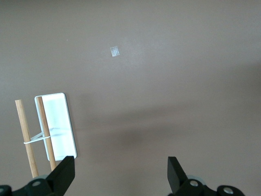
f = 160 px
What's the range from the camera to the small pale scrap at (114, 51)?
About 52.1 centimetres
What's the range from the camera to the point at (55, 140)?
About 56.7 centimetres
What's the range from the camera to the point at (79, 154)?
About 57.3 centimetres
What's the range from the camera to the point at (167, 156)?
About 56.3 centimetres
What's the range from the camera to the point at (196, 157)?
About 55.9 centimetres
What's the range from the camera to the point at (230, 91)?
About 52.5 centimetres
